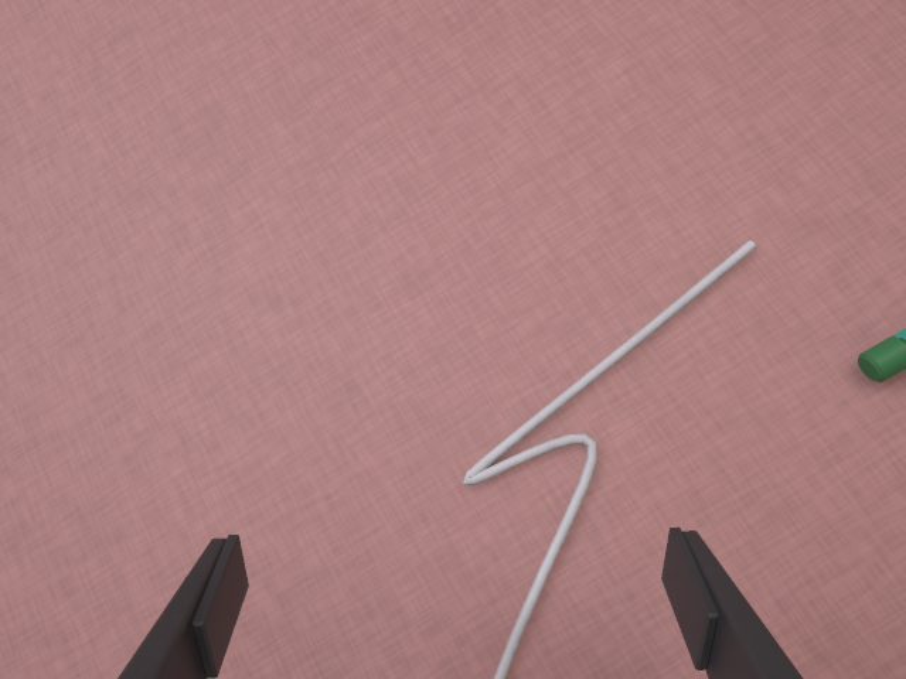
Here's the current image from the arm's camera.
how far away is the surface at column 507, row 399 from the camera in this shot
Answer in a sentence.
From where the picture was taken, the surface at column 507, row 399 is about 0.223 m away.
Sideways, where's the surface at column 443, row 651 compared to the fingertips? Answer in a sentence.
With respect to the gripper tips, the lateral displacement of the surface at column 443, row 651 is 0.003 m to the left.
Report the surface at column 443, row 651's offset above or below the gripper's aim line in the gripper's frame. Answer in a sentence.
To line the gripper up with the surface at column 443, row 651 in its own frame, it must move 0.069 m down.
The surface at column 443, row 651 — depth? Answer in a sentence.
The distance between the camera and the surface at column 443, row 651 comes out to 0.209 m.
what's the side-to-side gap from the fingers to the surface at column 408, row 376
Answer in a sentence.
To be in line with the surface at column 408, row 376, the fingertips should slide 0.015 m to the left.
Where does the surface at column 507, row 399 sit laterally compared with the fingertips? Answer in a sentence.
Relative to the jaws, the side-to-side position of the surface at column 507, row 399 is 0.018 m to the right.
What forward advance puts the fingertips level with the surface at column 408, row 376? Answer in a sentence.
Looking down the gripper's axis, the fingertips are behind the surface at column 408, row 376 by 0.087 m.
